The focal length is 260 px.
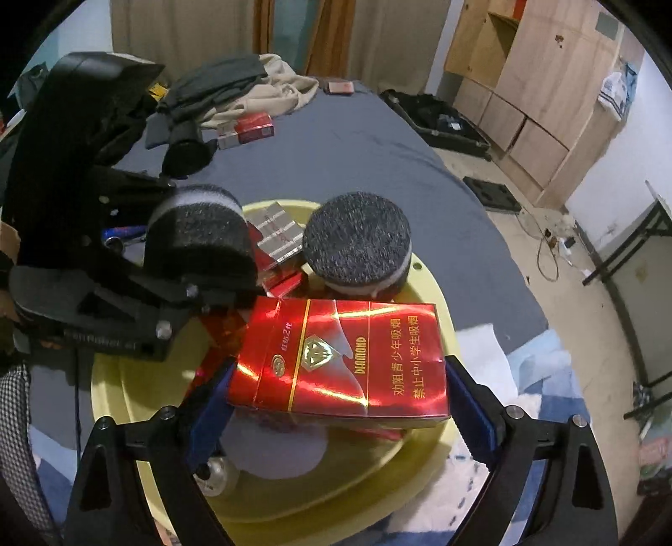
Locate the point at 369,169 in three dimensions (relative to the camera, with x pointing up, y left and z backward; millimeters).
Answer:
(148, -37, -305)

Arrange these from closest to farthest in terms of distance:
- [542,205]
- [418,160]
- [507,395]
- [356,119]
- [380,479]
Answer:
[380,479] → [507,395] → [418,160] → [356,119] → [542,205]

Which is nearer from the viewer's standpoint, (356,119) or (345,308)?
(345,308)

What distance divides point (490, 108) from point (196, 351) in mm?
1923

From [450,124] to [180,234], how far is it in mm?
1652

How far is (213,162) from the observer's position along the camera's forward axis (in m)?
0.30

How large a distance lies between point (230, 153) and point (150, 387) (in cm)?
31.2

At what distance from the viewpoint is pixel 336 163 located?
30.7cm

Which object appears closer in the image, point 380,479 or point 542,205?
point 380,479

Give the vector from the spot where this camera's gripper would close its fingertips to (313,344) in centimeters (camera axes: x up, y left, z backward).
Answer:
(0.9, 1.4, 1.2)

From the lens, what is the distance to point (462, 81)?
1.28 meters

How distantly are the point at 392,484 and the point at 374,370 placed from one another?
88 mm

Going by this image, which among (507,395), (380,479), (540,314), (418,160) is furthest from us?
(418,160)

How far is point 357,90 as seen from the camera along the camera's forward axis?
0.45m

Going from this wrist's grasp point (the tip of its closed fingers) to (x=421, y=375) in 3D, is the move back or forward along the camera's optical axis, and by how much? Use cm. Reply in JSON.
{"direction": "back", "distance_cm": 2.5}

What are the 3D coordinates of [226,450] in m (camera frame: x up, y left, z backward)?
(-0.108, 0.075, -0.133)

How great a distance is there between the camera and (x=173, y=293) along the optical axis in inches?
3.94

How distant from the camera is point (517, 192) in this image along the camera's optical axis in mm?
1206

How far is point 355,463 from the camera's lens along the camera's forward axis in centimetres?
13.4

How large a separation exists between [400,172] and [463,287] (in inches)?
6.81

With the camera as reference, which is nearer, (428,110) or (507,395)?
(507,395)

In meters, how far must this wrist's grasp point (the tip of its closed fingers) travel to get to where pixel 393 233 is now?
0.08

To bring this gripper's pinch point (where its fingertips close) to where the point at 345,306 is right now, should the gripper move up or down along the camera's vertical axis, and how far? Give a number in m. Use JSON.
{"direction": "up", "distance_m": 0.026}

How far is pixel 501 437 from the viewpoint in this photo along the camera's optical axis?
62 mm

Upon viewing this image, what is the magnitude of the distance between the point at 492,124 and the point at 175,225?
1.87m

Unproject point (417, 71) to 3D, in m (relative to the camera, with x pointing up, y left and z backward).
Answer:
(1.518, -0.546, -1.296)

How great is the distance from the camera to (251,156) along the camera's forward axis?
305 millimetres
